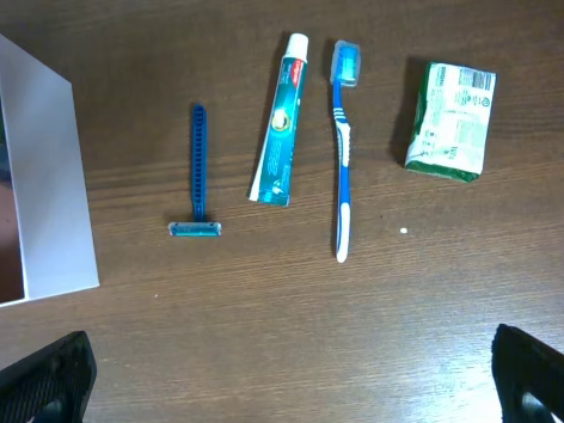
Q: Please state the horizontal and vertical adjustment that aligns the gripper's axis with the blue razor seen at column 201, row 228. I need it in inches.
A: 2.6 inches left; 3.1 inches down
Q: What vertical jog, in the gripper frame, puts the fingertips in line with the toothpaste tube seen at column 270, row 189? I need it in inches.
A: 1.9 inches down
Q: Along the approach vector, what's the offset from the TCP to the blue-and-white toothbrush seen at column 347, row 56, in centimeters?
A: 28.6 centimeters
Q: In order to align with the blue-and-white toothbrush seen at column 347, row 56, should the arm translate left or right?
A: right
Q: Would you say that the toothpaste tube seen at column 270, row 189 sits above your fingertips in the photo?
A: yes
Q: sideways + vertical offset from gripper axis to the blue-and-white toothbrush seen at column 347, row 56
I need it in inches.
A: 2.2 inches right; 2.1 inches up
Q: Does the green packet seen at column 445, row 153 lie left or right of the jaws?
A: right
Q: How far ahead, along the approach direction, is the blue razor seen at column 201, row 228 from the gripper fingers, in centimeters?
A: 21.9 centimeters
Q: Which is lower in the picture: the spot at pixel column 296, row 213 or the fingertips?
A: the fingertips
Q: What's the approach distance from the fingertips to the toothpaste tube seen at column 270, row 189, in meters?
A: 0.237 meters
